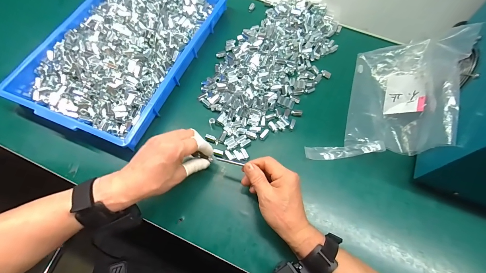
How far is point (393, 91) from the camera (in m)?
0.361
